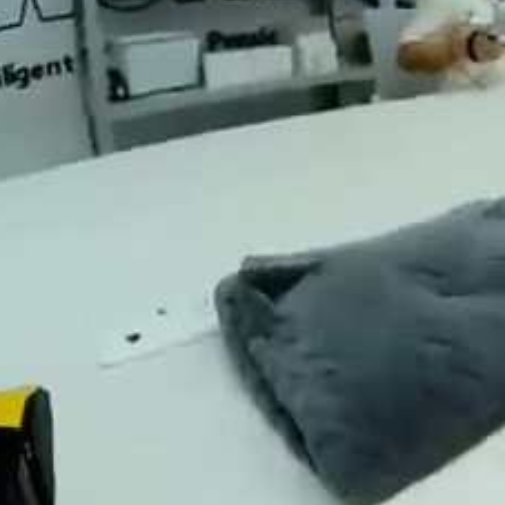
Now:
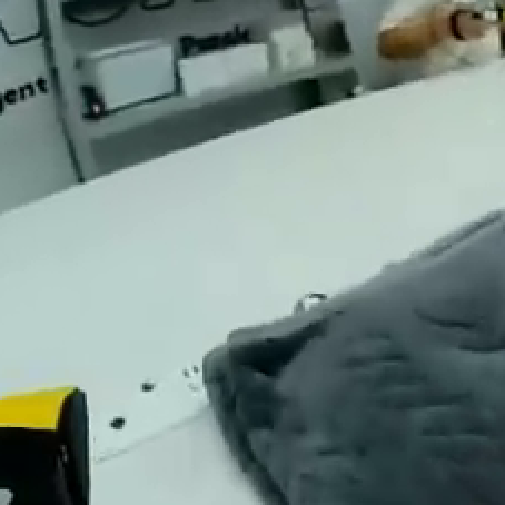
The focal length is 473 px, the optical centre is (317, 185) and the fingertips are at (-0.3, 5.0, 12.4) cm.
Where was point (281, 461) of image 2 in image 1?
[273, 363]
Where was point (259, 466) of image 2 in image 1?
[255, 366]
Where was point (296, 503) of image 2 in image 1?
[283, 395]
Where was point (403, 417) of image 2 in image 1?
[379, 335]
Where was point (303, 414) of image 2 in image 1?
[296, 328]
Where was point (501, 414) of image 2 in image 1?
[460, 339]
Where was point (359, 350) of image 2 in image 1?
[346, 285]
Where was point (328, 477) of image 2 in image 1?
[312, 375]
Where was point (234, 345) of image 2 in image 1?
[246, 269]
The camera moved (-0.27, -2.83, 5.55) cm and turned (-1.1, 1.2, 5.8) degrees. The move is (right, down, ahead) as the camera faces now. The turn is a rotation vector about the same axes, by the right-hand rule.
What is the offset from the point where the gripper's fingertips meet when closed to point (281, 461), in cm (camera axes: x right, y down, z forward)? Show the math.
In image 1: (273, 363)
Lens distortion: too large to triangulate
Depth by eye ≈ 17.8 cm
Right of the camera ≈ -1.6 cm
Down from the camera ≈ 11.9 cm
From the fingertips = (right, down, depth) − fingertips = (-1.6, 11.9, 17.8) − (-0.3, 5.0, 12.4) = (-1.3, 6.9, 5.4) cm
If I closed now, would that point be between the fingertips? no
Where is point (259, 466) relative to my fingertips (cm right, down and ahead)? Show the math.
In image 1: (255, 366)
Lens distortion: too large to triangulate
Depth by eye ≈ 18.4 cm
Right of the camera ≈ -2.6 cm
Down from the camera ≈ 12.6 cm
From the fingertips = (right, down, depth) − fingertips = (-2.6, 12.6, 18.4) − (-0.3, 5.0, 12.4) = (-2.3, 7.6, 6.0) cm
If I closed now, would that point be between the fingertips? no
